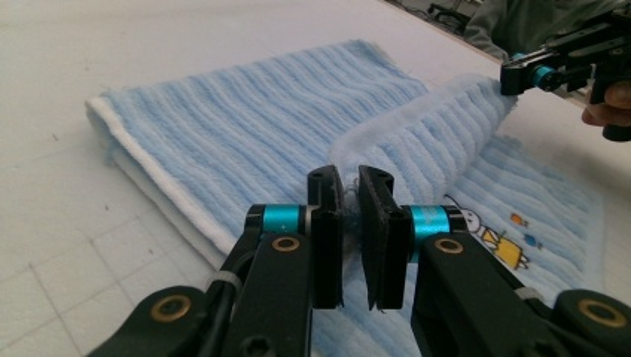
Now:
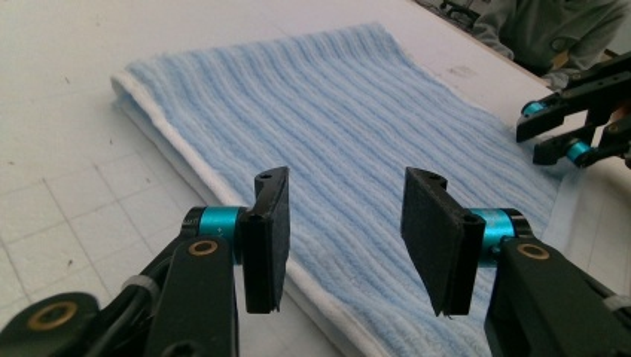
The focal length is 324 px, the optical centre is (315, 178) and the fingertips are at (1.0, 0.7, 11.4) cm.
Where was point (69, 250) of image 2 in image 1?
[61, 355]
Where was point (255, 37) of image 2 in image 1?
[242, 61]
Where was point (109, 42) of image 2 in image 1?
[99, 87]
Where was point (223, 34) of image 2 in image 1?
[213, 61]
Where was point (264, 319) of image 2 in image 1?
out of view
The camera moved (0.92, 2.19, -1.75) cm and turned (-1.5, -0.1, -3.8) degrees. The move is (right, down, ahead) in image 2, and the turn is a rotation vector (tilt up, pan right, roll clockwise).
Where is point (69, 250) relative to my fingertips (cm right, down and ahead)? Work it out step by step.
Same point in image 1: (61, 355)
Lens distortion: small
Without the rotation = (61, 355) rotated by (1.5, 0.1, 3.8) degrees = (54, 327)
Parallax in y = 327 - 250 = 77 px
Pixels from centre = 327 - 178 = 149 px
Depth = (focal length * move down - pixels from centre * move ahead) / parallax = (324 * 2.19 - 149 * (-1.75)) / 77 = (709.56 - (-260.75)) / 77 = 970.31 / 77 = 12.6 cm
Right of the camera = (x - centre x) * depth / focal length = (69 - 315) * 12.6 / 324 = -9.6 cm
Down from the camera = (y - centre y) * depth / focal length = (250 - 178) * 12.6 / 324 = 2.8 cm
From the fingertips = (right, down, depth) - fingertips = (-9.6, 2.8, 12.6) - (1.0, 0.7, 11.4) = (-10.6, 2.1, 1.2) cm
Between the fingers? no
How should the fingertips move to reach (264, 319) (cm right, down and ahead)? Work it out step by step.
Same point in image 1: out of view, so can't triangulate
Estimated depth: about 12.9 cm
Right of the camera = (x - centre x) * depth / focal length = (264 - 315) * 12.9 / 324 = -2.0 cm
Down from the camera = (y - centre y) * depth / focal length = (319 - 178) * 12.9 / 324 = 5.6 cm
From the fingertips = (right, down, depth) - fingertips = (-2.0, 5.6, 12.9) - (1.0, 0.7, 11.4) = (-3.0, 4.9, 1.5) cm
Between the fingers? no
